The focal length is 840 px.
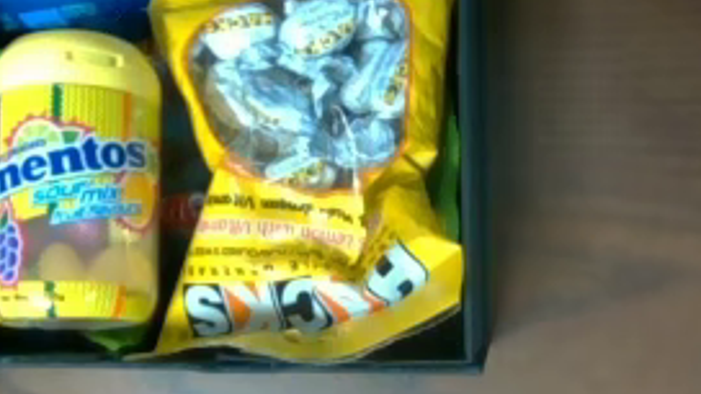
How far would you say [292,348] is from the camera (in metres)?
0.25

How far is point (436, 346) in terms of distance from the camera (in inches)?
10.54

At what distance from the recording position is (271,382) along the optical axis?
0.33 metres

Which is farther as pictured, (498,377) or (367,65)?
(498,377)

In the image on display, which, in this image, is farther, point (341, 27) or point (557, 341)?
point (557, 341)

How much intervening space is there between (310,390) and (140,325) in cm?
7.9

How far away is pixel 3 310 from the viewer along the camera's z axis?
0.25 metres

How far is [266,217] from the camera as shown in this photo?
272mm

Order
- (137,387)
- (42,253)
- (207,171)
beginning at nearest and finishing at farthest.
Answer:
(42,253), (207,171), (137,387)

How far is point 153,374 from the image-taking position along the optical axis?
0.34m

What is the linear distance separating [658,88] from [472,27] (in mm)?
79

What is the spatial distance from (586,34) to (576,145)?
0.04 m

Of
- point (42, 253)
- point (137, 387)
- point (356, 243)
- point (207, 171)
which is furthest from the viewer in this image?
point (137, 387)

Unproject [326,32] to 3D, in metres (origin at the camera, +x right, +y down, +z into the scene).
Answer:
(-0.009, -0.052, 0.277)

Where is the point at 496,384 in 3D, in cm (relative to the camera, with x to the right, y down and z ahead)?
(5.4, 7.0, 31.1)

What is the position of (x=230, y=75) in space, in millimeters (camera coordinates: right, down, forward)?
(-41, -40, 284)

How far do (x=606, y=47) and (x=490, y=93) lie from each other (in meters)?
0.04

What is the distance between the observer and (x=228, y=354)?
0.847 ft

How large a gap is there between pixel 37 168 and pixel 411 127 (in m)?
0.12

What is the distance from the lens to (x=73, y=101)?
25.7 cm

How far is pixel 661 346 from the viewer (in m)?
0.30

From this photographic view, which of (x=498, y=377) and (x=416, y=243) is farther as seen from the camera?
(x=498, y=377)

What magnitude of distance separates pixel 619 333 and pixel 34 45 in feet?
0.73
